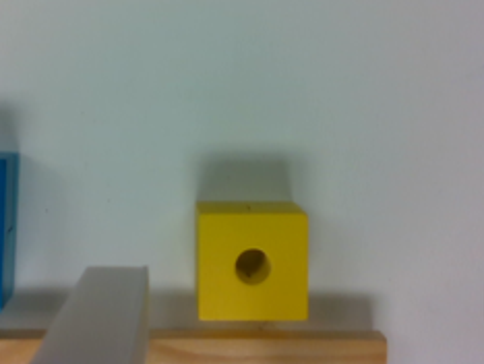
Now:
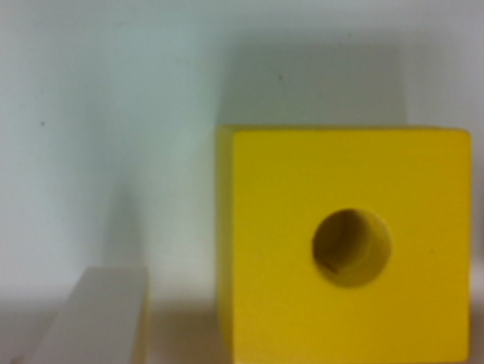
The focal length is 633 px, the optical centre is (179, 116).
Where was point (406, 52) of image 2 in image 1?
[292, 165]
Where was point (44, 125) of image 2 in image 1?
[110, 201]
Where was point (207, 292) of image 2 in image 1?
[190, 286]
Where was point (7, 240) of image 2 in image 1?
[91, 258]
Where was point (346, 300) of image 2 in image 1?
[250, 290]
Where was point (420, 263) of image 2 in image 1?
[284, 274]
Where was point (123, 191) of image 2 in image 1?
[148, 234]
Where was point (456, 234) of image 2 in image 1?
[300, 261]
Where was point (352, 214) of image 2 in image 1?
[259, 249]
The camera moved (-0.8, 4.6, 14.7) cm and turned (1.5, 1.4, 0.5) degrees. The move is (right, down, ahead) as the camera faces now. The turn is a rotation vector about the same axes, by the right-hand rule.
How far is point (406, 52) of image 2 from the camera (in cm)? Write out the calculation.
In image 1: (292, 165)
Lens distortion: small
Corrected for the turn = (292, 165) rotated by (-1.5, -1.4, -0.5) degrees = (277, 181)
Shift in x = 277 - 406 = -129 px
Pixels from centre = 277 - 179 = 98 px
Depth = (focal length · move right - pixels from centre · move ahead) / shift = (633 · (-0.8) - 98 · 14.7) / (-129) = (-506.4 - 1440.6) / (-129) = -1947 / (-129) = 15.1 cm
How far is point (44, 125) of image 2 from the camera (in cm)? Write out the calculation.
In image 1: (110, 201)
Lens distortion: small
Corrected for the turn = (110, 201) rotated by (-1.5, -1.4, -0.5) degrees = (95, 219)
Shift in y = 219 - 125 = 94 px
Pixels from centre = 219 - 116 = 103 px
Depth = (focal length · move down - pixels from centre · move ahead) / shift = (633 · 4.6 - 103 · 14.7) / 94 = (2911.8 - 1514.1) / 94 = 1397.7 / 94 = 14.9 cm
